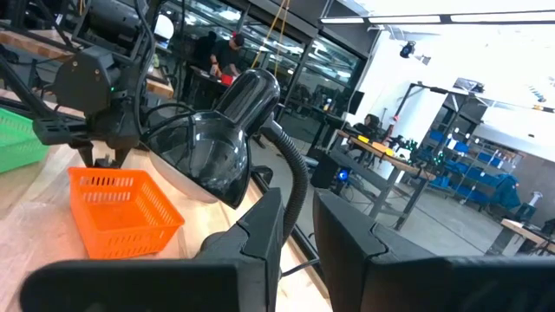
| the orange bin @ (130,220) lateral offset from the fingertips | Left by 0.228m. |
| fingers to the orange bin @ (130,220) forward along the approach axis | 0.262m. |
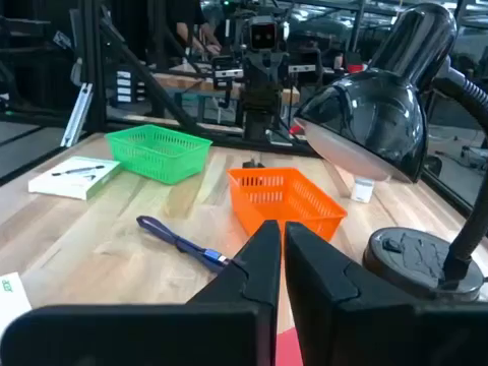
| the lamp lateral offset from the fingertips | Right by 0.077m. |
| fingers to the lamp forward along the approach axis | 0.183m. |
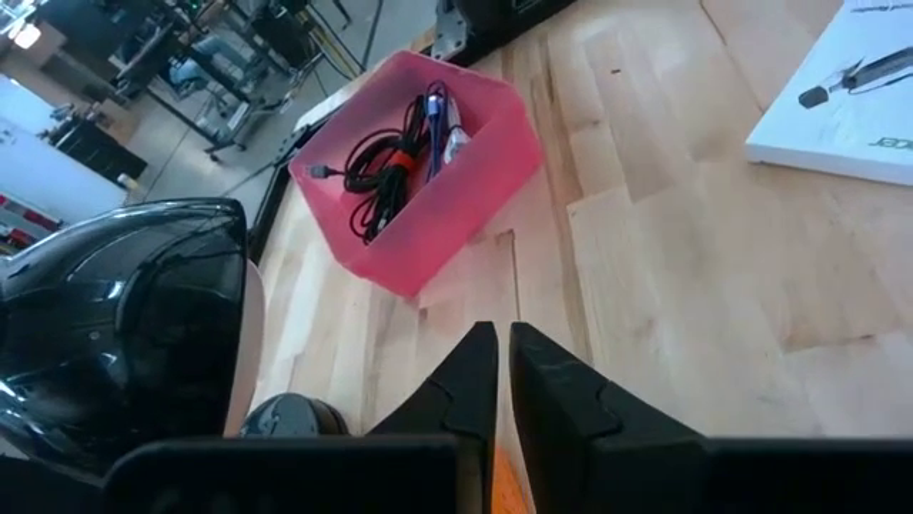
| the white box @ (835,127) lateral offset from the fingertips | Right by 0.190m. |
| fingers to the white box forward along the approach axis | 0.159m. |
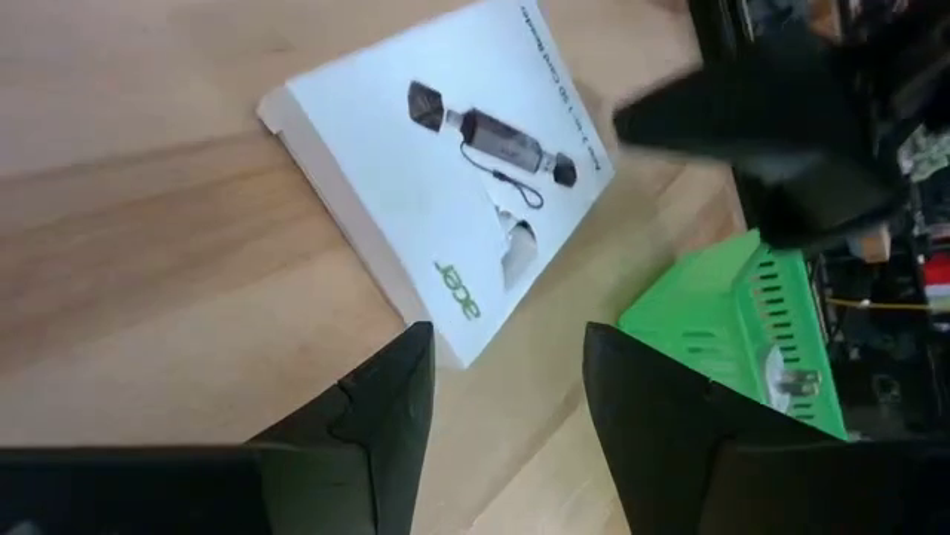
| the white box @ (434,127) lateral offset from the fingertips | Left by 0.021m. |
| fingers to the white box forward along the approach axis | 0.042m. |
